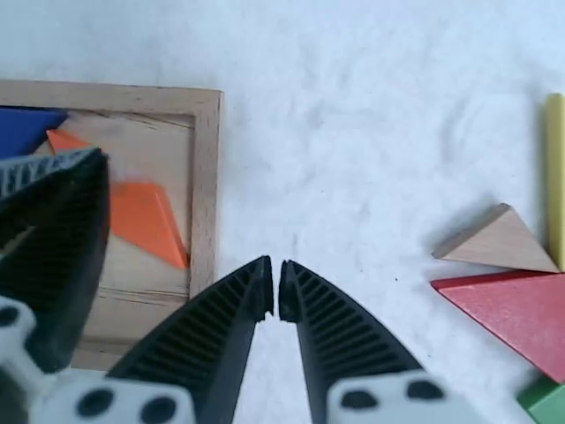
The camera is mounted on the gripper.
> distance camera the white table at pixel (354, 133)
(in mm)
155 mm
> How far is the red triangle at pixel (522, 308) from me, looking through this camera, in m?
0.156 m
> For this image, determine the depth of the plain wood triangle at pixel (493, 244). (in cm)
15.1 cm
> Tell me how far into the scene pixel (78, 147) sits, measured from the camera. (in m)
0.159 m
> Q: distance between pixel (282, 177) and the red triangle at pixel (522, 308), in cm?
10.6 cm
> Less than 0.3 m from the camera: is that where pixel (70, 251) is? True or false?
true
